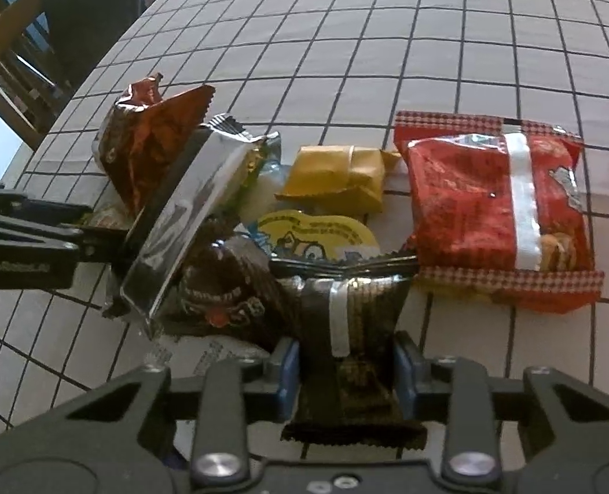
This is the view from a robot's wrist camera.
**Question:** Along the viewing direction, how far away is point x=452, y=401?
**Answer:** 74 mm

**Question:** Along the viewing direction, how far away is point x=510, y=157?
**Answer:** 173 mm

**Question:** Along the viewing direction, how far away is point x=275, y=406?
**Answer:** 91 mm

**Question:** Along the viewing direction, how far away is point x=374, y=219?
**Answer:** 208 mm

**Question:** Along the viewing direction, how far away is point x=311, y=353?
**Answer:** 122 mm

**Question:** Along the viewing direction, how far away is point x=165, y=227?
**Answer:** 202 mm

